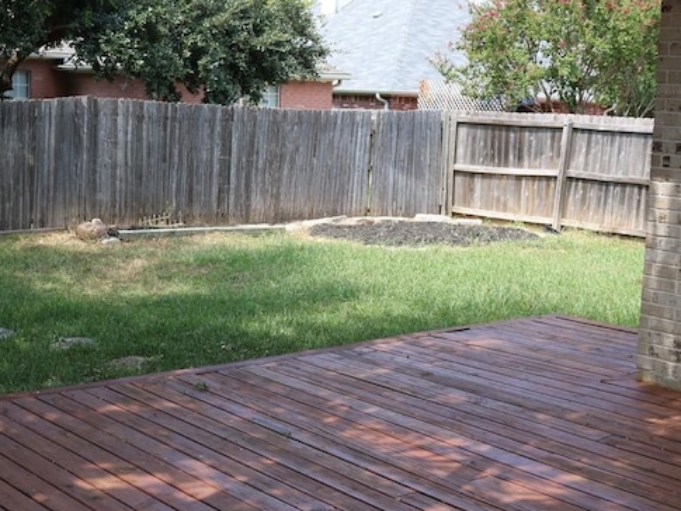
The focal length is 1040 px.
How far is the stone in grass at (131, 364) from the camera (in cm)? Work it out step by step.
Endpoints: (108, 363), (151, 363)
Physical size: about 24.6 cm
Size in the image = 151 - 108 = 43 px
Distance from the camera = focal length * physical size / size in the image = 1040 * 24.6 / 43 = 595.0 cm
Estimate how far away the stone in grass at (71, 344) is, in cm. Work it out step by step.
Endpoints: (51, 345), (95, 341)
Physical size: about 27.8 cm
Size in the image = sqrt((95 - 51)^2 + (345 - 341)^2) = 44 px
Distance from the camera = focal length * physical size / size in the image = 1040 * 27.8 / 44 = 657.1 cm
